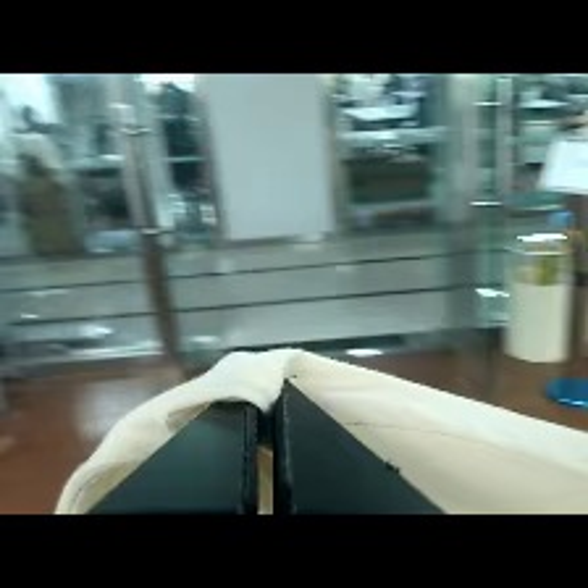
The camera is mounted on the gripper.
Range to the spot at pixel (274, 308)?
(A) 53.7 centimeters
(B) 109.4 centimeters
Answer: (B) 109.4 centimeters
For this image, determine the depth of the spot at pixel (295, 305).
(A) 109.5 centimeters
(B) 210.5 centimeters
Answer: (A) 109.5 centimeters
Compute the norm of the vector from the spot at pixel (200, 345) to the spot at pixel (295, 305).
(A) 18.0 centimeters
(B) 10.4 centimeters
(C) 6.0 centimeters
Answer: (A) 18.0 centimeters
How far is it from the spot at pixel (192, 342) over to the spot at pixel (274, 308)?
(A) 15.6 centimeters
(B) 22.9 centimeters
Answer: (A) 15.6 centimeters
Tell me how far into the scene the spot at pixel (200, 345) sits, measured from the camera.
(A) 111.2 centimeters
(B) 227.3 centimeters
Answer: (A) 111.2 centimeters
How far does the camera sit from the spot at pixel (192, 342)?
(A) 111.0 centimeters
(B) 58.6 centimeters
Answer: (A) 111.0 centimeters
